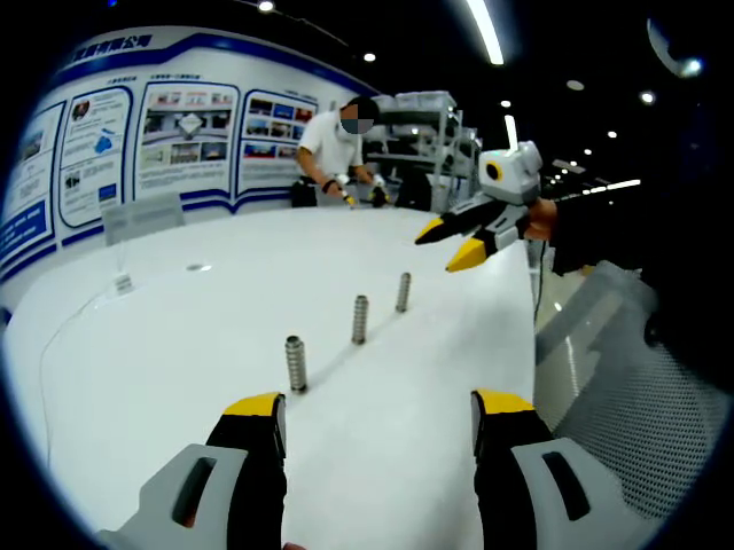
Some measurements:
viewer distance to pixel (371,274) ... 46.8 cm
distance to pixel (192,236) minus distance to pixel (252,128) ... -111.0 cm
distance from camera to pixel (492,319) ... 34.9 cm
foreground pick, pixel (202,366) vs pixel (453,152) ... pixel (202,366)
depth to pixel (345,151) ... 137.8 cm
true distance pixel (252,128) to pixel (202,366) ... 236.0 cm
